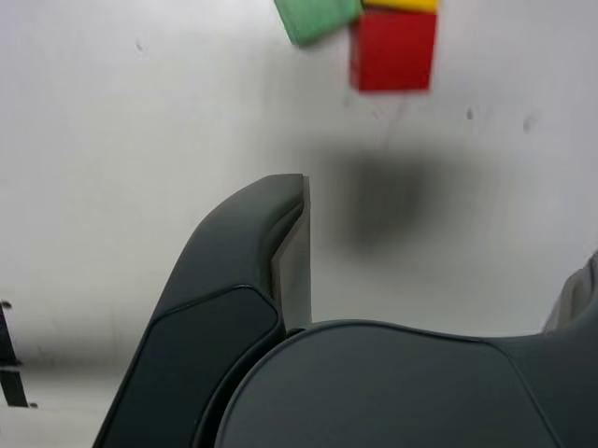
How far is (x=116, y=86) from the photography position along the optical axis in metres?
0.235

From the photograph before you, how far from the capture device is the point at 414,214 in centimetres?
28.8

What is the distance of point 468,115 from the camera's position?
25.4cm

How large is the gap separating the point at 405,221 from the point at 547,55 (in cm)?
14.4

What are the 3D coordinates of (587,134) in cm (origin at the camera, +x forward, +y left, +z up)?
(26.2, -21.1, 6.5)

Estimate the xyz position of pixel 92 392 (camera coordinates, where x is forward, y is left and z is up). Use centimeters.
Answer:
(37.5, 21.1, -17.5)

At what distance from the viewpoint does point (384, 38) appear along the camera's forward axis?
8.55 inches

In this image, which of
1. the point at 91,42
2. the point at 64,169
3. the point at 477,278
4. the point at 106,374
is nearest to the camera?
the point at 91,42

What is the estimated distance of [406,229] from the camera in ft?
0.967

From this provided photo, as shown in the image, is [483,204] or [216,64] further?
[483,204]

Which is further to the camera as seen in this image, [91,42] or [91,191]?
[91,191]

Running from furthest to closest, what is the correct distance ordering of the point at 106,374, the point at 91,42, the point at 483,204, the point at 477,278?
the point at 106,374 > the point at 477,278 > the point at 483,204 > the point at 91,42

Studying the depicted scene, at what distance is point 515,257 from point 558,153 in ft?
0.303

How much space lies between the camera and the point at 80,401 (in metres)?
0.382

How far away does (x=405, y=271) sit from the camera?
0.315 meters

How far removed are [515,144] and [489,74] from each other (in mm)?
57

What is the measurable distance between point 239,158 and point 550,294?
0.308 m

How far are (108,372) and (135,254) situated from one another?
151 millimetres

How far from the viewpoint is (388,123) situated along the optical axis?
0.838 feet

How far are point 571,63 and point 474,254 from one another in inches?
6.01

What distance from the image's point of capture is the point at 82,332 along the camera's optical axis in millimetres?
335

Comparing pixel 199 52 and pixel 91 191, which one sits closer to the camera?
pixel 199 52

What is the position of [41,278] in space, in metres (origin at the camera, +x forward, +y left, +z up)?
(0.304, 0.214, -0.046)
